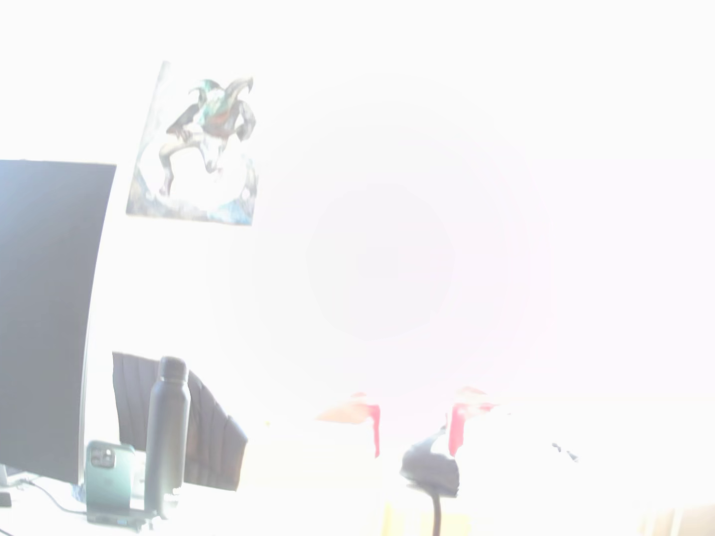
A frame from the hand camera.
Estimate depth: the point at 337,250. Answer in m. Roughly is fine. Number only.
1.7
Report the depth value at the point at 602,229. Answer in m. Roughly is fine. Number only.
1.8
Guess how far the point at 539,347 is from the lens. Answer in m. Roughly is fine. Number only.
1.7
